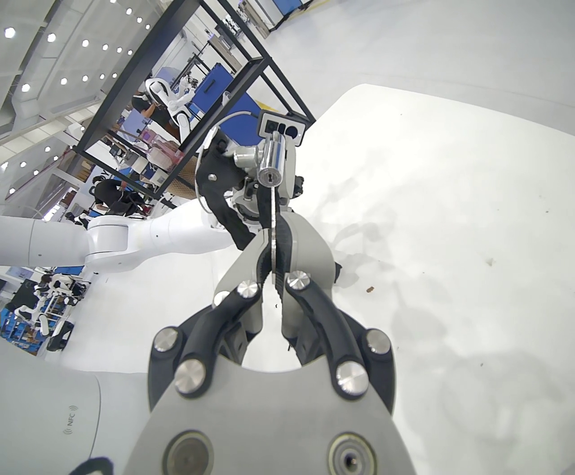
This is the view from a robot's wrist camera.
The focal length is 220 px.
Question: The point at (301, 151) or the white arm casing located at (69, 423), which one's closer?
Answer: white arm casing located at (69, 423)

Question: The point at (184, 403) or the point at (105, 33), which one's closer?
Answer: point at (184, 403)

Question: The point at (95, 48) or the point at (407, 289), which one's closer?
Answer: point at (407, 289)

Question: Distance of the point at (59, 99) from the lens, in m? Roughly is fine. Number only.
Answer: 4.1

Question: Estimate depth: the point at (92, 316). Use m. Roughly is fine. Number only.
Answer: 3.6

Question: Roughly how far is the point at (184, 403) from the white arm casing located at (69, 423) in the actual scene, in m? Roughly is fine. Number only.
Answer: 0.4

